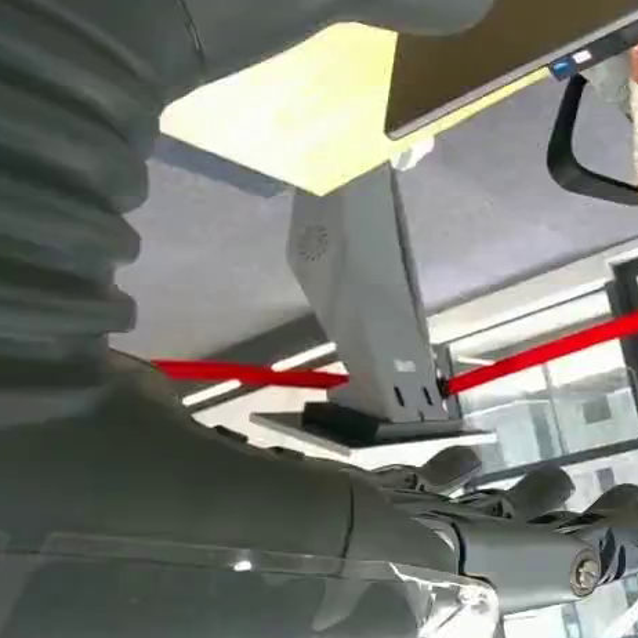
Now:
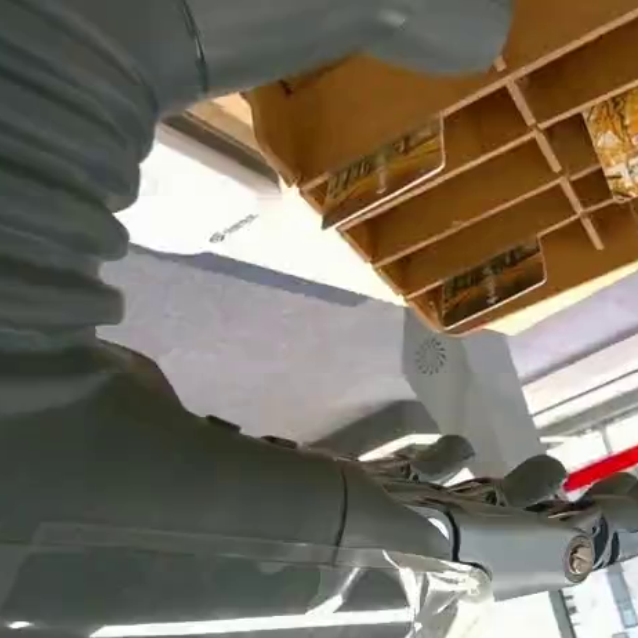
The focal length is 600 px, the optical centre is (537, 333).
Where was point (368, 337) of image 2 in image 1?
[282, 238]
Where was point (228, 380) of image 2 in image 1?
[136, 274]
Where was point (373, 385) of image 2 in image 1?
[294, 291]
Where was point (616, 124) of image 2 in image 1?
out of view
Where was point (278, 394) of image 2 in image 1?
[193, 293]
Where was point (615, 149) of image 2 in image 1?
out of view
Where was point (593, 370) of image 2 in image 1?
[526, 293]
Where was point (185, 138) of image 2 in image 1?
out of view
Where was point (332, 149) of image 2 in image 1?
out of view
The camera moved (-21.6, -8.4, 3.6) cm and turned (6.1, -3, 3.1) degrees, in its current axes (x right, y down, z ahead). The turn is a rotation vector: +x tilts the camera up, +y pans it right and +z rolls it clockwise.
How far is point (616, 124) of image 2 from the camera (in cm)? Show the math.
Same point in image 1: out of view, so can't triangulate
Estimated depth ≈ 25.7 cm
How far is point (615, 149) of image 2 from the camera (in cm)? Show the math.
Same point in image 1: out of view, so can't triangulate
Estimated depth ≈ 25.9 cm
